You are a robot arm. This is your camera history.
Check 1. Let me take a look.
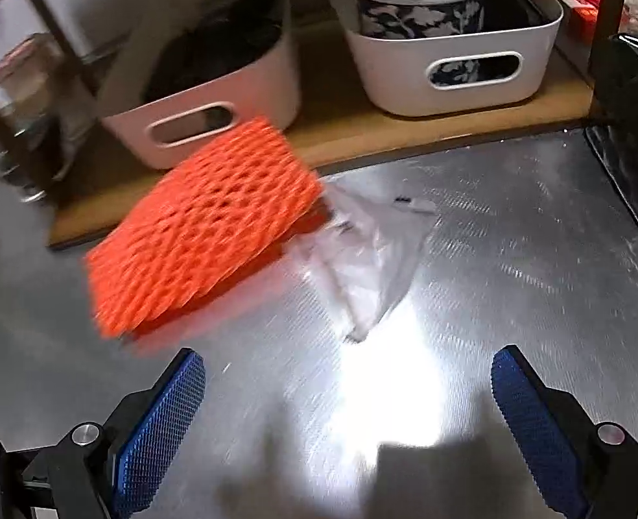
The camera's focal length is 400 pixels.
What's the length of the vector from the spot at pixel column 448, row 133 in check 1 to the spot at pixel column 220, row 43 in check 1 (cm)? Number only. 21.2
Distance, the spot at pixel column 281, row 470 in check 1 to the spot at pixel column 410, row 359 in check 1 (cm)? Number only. 8.0
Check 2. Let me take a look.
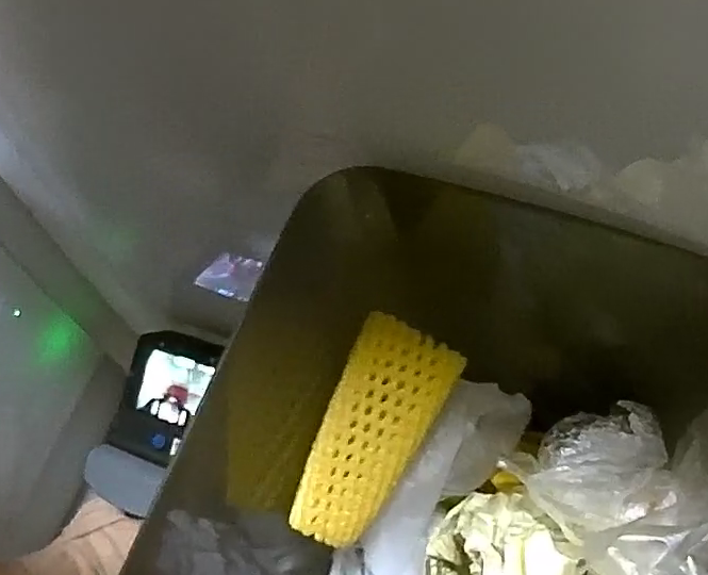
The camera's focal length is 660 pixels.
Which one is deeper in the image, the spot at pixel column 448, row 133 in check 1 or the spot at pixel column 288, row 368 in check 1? spot at pixel column 448, row 133 in check 1
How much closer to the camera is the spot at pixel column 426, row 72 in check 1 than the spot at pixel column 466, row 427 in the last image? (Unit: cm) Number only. 7.2
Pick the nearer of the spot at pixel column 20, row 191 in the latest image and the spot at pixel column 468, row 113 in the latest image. spot at pixel column 468, row 113 in the latest image
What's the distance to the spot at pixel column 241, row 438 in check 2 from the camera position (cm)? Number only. 21.1
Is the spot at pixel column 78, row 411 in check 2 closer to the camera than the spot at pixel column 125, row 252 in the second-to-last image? No.
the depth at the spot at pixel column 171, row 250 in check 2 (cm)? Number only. 37.1
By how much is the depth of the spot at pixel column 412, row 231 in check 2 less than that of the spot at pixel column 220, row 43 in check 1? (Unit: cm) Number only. 6.6
